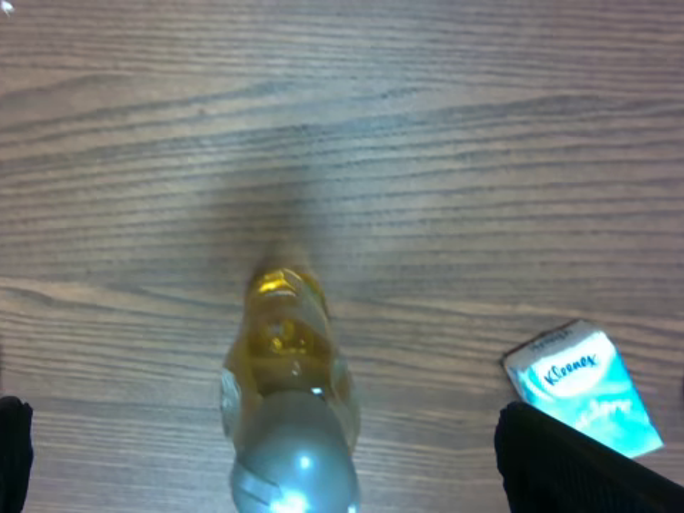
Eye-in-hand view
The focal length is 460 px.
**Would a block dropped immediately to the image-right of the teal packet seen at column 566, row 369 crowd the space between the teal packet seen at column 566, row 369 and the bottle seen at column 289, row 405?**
No

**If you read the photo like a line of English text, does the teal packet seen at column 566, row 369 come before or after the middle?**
After

